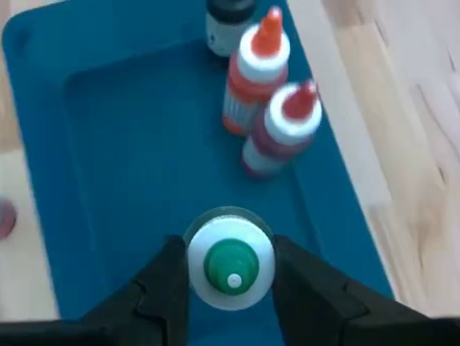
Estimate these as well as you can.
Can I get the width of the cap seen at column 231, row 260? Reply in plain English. Approximately 0.6 in.
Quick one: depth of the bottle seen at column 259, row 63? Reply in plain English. About 7.0 in.
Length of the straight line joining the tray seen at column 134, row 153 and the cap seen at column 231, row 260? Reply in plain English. About 7.9 in, straight-line.
